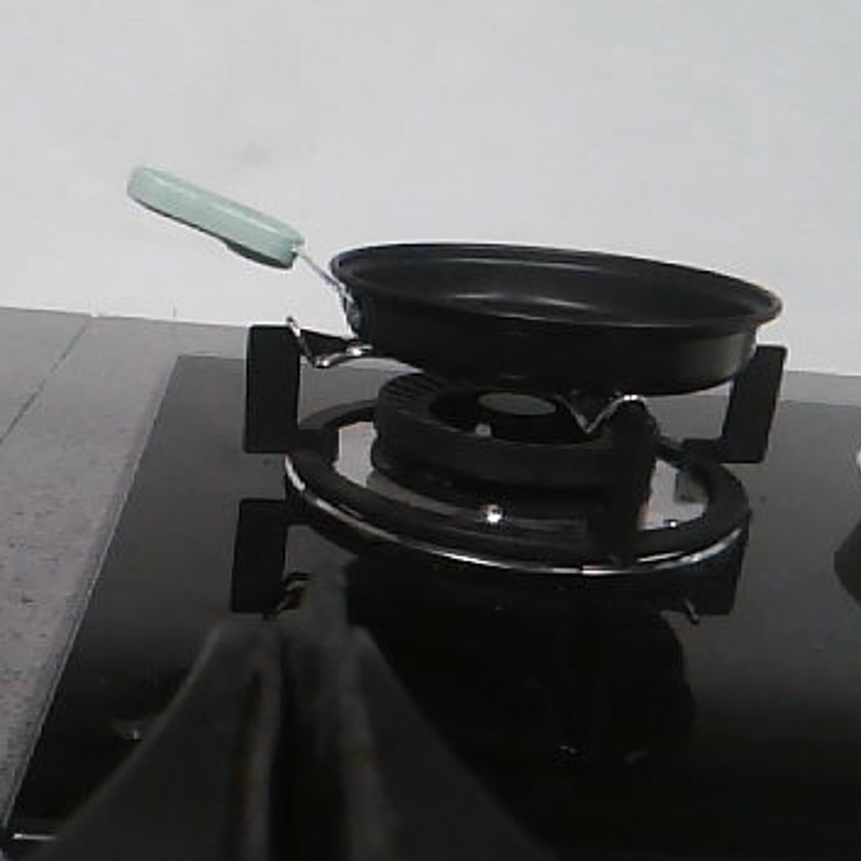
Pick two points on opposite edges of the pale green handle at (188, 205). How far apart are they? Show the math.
Real span ~ 5.9 cm
Endpoints: (129, 180), (297, 252)
Span in the image = sqrt((297 - 129)**2 + (252 - 180)**2) = 183 px
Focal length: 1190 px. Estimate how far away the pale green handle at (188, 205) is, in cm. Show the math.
Depth = focal length * real span / span in the image = 1190 * 5.9 / 183 = 38.4 cm
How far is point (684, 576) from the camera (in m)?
0.411
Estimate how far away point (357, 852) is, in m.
0.079
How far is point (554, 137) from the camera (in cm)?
70.8
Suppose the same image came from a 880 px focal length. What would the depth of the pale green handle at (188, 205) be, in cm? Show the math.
Depth = focal length * real span / span in the image = 880 * 5.9 / 183 = 28.4 cm
